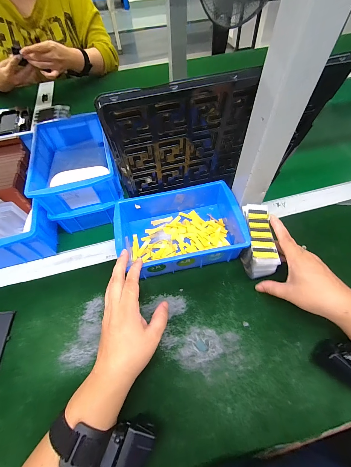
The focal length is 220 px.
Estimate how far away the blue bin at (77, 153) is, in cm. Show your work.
Edges: (24, 193), (117, 172)
True size ≈ 17.6 cm
Size in the image = √((117 - 24)² + (193 - 172)²) = 95 px
Depth = focal length · true size / size in the image = 220 · 17.6 / 95 = 40.8 cm
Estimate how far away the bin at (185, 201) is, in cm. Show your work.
Edges: (115, 247), (245, 219)
True size ≈ 22.9 cm
Size in the image = √((245 - 115)² + (247 - 219)²) = 133 px
Depth = focal length · true size / size in the image = 220 · 22.9 / 133 = 37.9 cm
